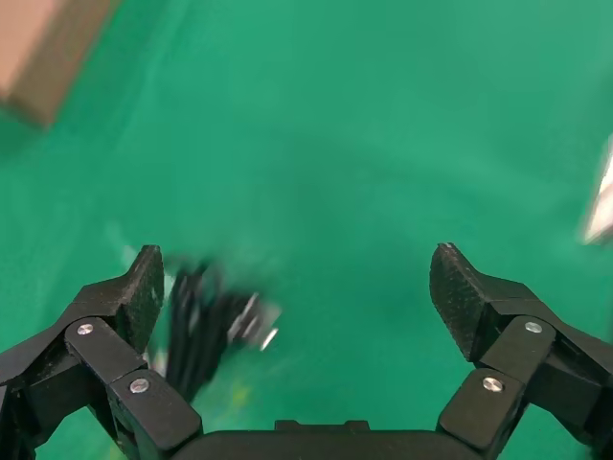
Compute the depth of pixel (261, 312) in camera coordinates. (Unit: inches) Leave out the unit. 10.9
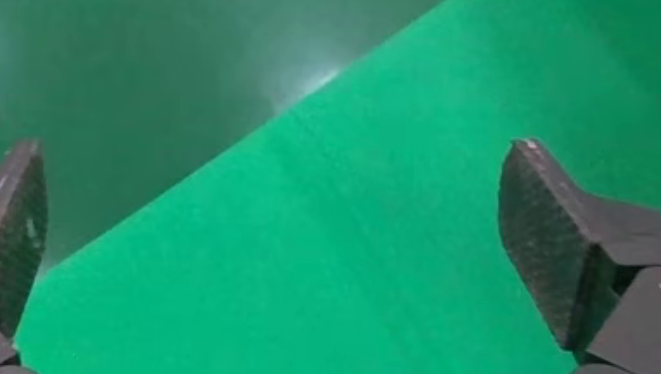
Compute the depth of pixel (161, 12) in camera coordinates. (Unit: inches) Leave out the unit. 18.4
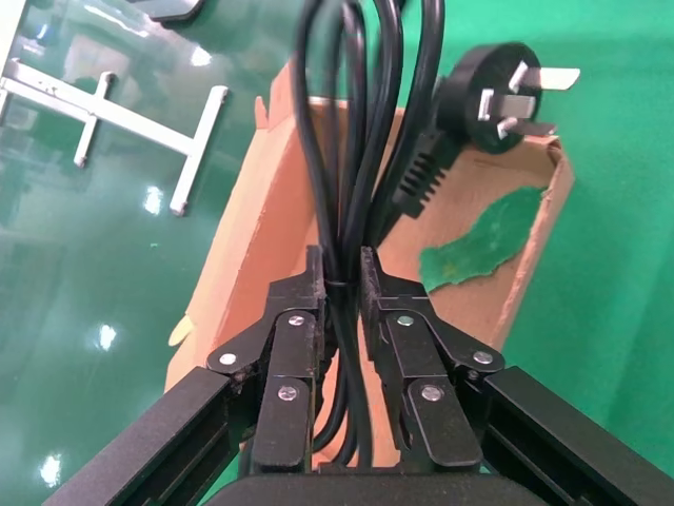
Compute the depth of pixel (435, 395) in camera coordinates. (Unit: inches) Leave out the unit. 3.7
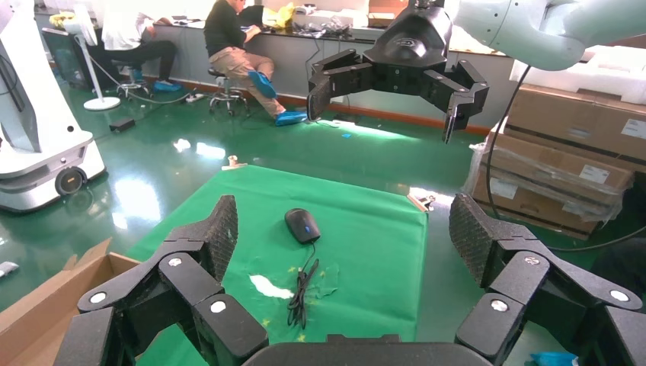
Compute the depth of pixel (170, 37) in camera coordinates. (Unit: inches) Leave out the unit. 115.4
